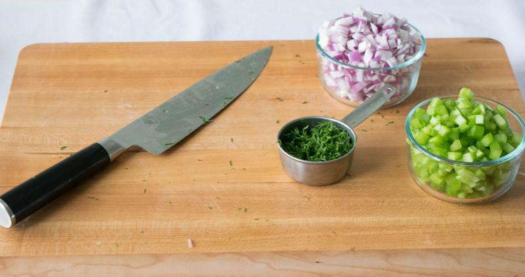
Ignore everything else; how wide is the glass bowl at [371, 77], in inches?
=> about 3.4 in
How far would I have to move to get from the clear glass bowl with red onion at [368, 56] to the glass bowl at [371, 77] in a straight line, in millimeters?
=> about 19 mm
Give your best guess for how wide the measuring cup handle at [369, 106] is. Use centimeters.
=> about 1.2 cm
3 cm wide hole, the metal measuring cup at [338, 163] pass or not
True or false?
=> false
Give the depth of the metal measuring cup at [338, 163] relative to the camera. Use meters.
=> about 0.645 m
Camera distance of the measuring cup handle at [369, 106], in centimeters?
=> about 69.4 cm
